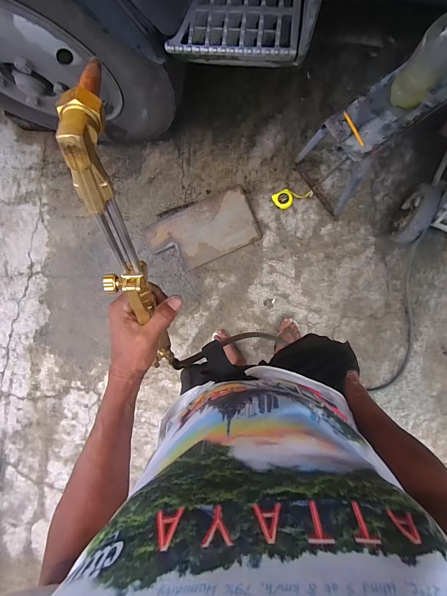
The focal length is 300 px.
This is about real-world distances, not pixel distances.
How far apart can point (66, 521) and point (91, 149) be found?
38.6 centimetres

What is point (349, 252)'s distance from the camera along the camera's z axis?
1325 mm

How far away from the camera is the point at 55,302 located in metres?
1.457

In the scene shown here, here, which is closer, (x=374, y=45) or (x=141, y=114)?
(x=141, y=114)

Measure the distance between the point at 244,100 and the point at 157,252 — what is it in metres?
0.770

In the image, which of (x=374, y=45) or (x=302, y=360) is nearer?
(x=302, y=360)

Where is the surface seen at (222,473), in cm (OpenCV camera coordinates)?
(-0.1, 14.5, 25.2)

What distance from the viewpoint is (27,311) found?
1.472 metres

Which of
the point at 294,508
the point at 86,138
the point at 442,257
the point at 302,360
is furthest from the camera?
the point at 442,257

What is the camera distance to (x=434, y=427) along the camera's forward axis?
1303mm

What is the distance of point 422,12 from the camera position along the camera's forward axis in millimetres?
1162

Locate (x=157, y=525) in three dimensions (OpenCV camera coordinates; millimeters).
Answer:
(-45, 156, 209)

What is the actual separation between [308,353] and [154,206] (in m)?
1.080

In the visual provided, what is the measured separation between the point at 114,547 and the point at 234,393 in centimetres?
20.5

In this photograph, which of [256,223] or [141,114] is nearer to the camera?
[141,114]

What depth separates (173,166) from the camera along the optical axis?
1.384 metres

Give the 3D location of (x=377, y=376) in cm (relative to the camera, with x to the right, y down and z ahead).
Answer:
(66.8, 33.9, 131.7)

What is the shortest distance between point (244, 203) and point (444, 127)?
840 millimetres

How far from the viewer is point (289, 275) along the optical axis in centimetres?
135.9

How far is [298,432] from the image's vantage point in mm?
300

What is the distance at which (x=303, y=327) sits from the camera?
4.439 ft

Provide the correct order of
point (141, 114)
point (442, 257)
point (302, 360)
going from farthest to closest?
point (442, 257)
point (141, 114)
point (302, 360)

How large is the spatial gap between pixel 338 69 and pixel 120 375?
1507 millimetres
